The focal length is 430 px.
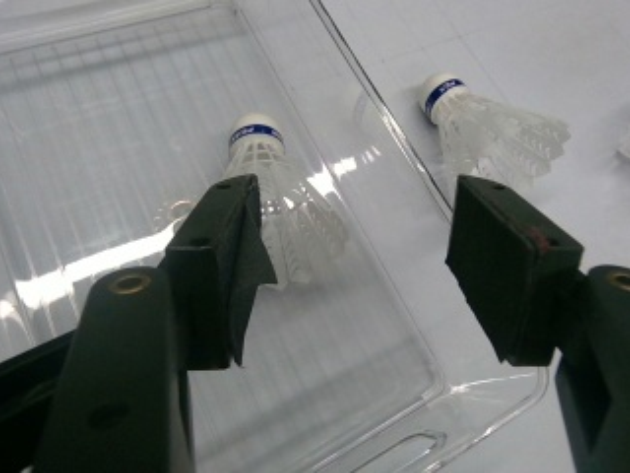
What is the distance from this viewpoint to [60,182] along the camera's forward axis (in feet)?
0.678

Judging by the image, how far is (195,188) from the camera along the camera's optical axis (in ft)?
0.702

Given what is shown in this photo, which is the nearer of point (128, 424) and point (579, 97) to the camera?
point (128, 424)

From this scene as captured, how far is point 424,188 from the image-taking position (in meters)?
0.232

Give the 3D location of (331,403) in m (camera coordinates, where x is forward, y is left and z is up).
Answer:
(0.187, -0.008, -0.073)

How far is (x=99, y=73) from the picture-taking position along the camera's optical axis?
23.0 centimetres

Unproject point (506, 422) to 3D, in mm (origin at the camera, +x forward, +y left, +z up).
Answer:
(194, -90, -87)

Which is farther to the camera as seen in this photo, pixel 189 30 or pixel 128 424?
pixel 189 30

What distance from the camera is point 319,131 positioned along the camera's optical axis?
23.5 cm

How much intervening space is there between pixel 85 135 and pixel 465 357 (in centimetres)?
21.6

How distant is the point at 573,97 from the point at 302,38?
7.07 inches

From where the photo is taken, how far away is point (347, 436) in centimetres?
18.3

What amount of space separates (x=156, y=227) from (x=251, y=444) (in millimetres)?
106

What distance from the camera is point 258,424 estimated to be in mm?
181

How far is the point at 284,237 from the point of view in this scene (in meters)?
0.194

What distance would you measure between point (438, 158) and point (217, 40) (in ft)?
0.470

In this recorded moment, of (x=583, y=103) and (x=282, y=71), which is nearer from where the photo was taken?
(x=282, y=71)
